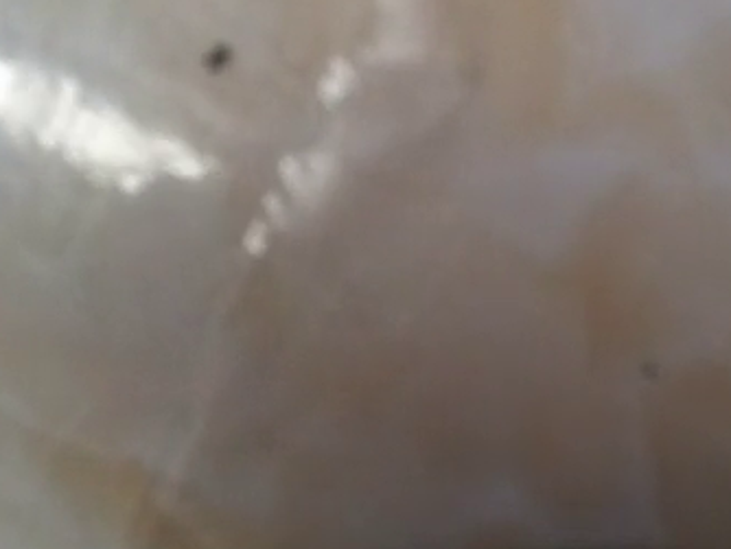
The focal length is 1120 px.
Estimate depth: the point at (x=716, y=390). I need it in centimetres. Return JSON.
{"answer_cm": 8.6}
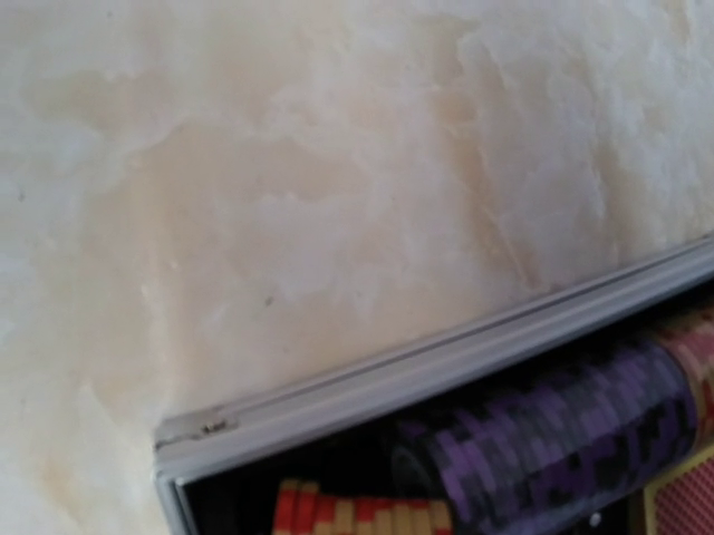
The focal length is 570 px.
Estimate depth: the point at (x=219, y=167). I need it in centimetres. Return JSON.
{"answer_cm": 13.3}
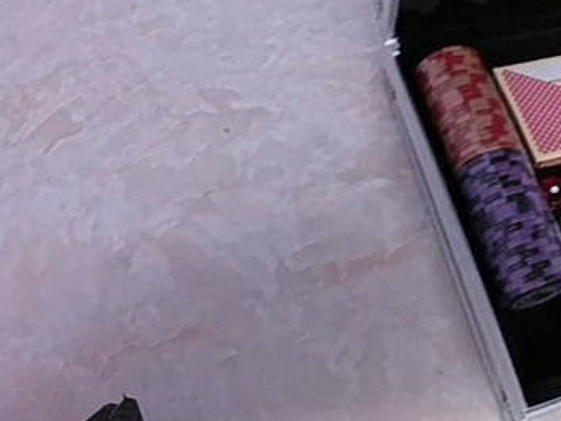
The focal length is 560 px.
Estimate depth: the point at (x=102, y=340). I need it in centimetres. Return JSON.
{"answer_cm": 28.0}
